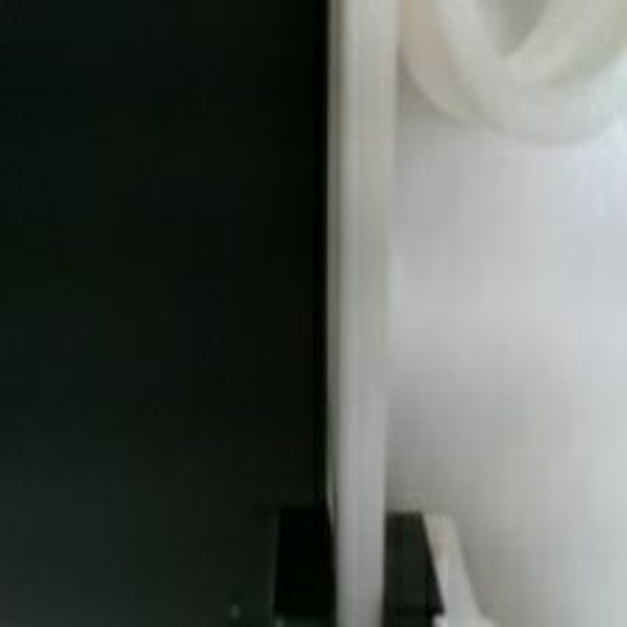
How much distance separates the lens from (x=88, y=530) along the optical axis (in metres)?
0.12

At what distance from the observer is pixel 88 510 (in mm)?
116

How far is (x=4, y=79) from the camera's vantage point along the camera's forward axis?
0.10 m

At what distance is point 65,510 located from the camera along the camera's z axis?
116 millimetres

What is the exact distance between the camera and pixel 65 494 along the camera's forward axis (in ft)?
0.38

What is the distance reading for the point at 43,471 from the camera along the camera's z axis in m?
0.12

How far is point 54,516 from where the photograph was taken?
0.382 feet

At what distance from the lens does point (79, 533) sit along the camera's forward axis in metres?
0.12

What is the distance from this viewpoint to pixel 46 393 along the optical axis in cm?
11.2
